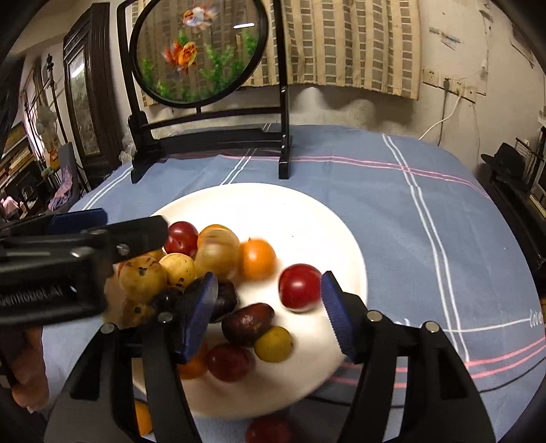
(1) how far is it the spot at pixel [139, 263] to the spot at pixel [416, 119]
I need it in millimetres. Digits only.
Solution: 1112
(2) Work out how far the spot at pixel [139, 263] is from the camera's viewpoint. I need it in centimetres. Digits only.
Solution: 14.3
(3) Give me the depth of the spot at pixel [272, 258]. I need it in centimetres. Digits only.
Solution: 18.5
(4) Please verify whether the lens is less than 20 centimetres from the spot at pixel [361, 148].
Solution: No.
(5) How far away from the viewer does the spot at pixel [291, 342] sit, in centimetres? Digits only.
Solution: 13.2
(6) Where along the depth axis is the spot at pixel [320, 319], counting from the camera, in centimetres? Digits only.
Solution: 15.5
